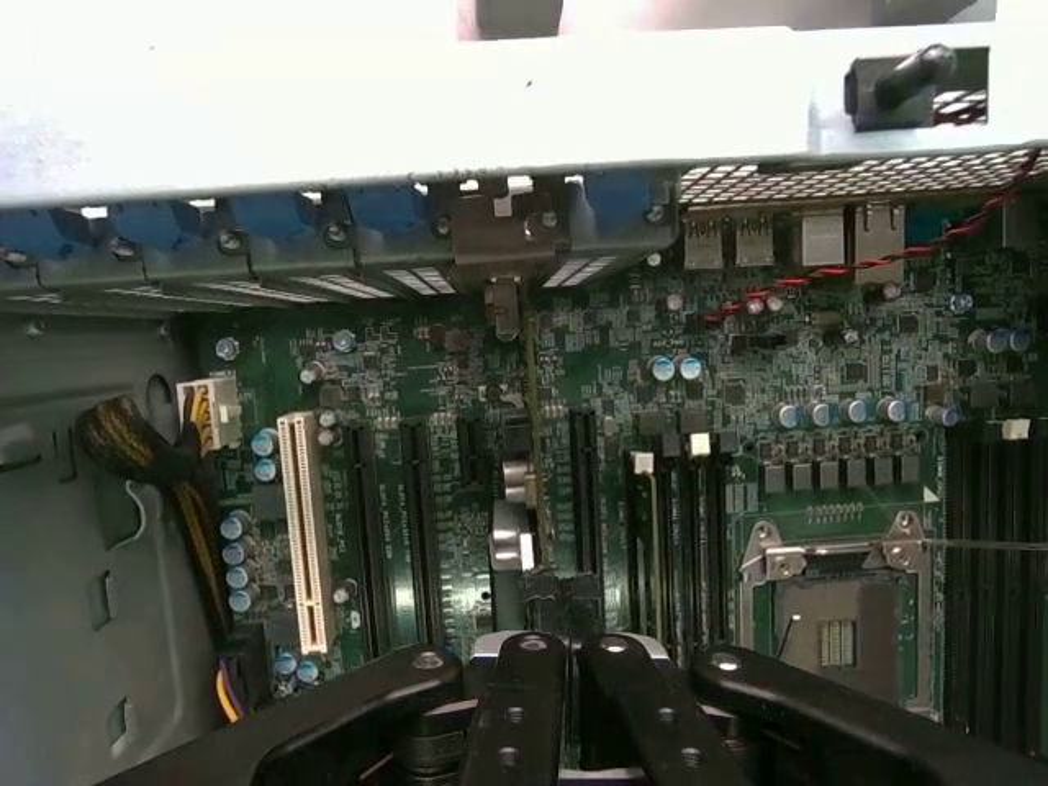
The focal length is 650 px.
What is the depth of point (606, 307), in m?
0.235
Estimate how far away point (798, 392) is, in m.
0.240
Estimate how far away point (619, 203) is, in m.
0.116
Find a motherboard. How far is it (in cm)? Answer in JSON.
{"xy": [722, 465], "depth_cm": 23.5}
